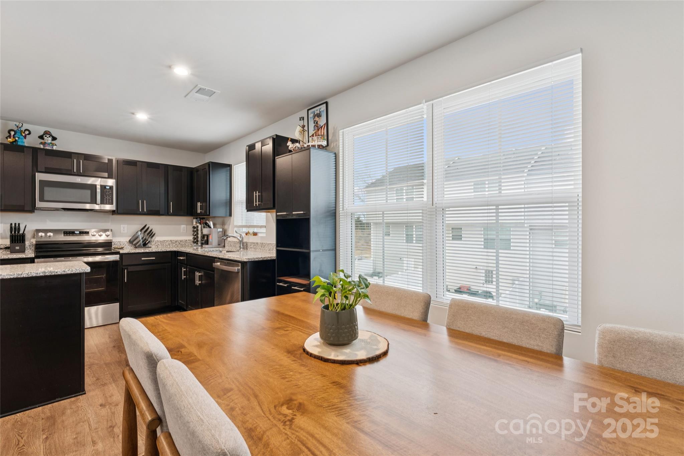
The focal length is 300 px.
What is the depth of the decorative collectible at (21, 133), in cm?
358.4
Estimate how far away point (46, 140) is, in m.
3.659
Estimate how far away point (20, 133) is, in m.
3.519
